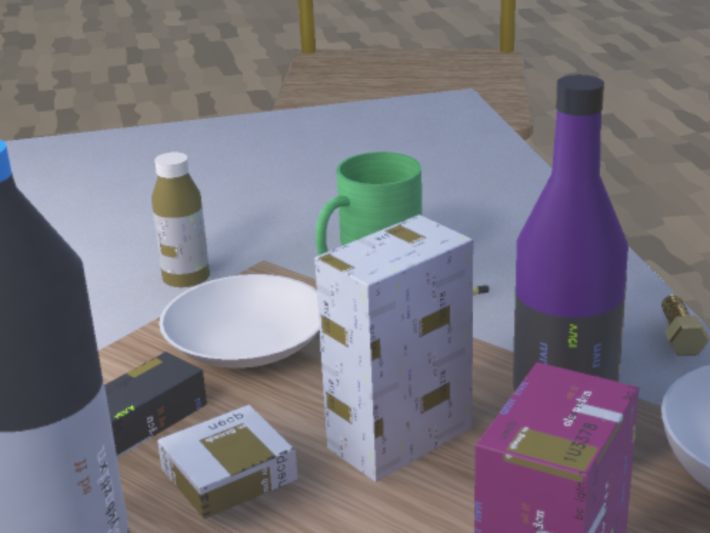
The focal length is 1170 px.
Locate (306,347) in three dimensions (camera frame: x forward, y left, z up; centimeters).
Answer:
(104.3, 4.3, -7.2)

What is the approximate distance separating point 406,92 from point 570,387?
141.3 cm

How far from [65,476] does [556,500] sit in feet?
0.954

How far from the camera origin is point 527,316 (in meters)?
0.797

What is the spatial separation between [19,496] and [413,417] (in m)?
0.295

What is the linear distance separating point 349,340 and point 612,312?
0.609ft

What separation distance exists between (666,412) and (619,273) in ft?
0.447

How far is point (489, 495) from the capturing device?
25.69 inches

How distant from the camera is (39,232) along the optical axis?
665mm

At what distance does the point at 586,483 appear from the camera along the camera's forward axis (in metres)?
0.615

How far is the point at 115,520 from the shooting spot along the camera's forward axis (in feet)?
2.468

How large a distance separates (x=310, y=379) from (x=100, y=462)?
0.974ft

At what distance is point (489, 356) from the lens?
101.7cm

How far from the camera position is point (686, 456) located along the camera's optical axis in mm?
803

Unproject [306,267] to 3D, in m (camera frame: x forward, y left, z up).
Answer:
(1.178, 0.048, -0.001)

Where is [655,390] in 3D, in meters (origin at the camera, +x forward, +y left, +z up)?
(0.960, -0.248, -0.103)

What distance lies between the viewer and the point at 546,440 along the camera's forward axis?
2.104 ft

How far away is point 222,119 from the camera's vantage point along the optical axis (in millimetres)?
1554
